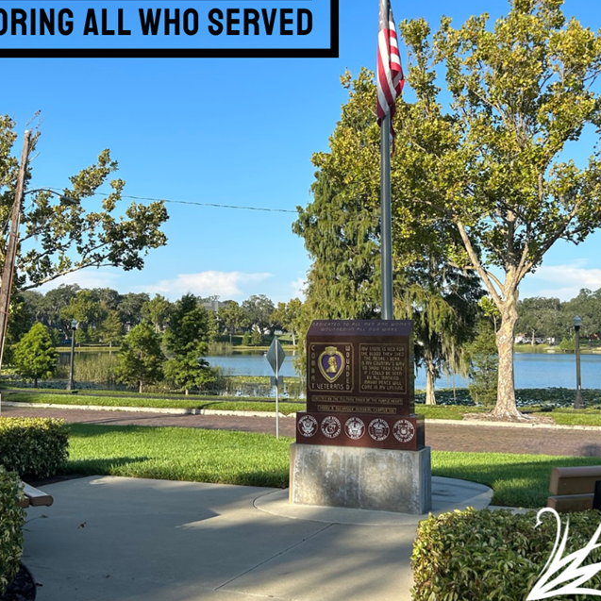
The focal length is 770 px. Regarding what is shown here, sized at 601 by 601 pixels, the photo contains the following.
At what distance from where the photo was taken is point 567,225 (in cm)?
2314

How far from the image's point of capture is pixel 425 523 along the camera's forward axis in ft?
14.0

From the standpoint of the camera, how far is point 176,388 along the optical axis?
38429 mm

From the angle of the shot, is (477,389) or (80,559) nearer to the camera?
(80,559)

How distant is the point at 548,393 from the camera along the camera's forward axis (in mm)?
38300

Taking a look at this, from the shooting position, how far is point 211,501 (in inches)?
348

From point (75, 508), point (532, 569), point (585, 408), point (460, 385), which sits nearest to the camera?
point (532, 569)

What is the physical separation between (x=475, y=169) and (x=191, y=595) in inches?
751

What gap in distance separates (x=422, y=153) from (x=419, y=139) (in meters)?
0.56

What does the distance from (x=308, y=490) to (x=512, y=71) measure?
57.5 ft

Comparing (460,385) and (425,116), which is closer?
(425,116)

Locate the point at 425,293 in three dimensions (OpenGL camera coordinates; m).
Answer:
(4.86, 0.27, -30.15)

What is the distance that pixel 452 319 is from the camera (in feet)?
98.5

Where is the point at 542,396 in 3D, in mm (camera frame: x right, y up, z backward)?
(11552, -4569, -36962)

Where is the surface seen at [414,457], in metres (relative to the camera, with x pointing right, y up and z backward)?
(1.20, -1.64, -8.22)

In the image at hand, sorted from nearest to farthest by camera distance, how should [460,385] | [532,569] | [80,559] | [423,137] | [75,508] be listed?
1. [532,569]
2. [80,559]
3. [75,508]
4. [423,137]
5. [460,385]

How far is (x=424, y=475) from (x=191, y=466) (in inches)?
155

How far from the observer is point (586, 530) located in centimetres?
401

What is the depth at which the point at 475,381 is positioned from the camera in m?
36.4

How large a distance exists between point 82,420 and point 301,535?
16082 millimetres

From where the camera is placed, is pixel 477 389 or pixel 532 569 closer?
pixel 532 569

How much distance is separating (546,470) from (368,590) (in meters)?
6.71

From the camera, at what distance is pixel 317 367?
8787mm
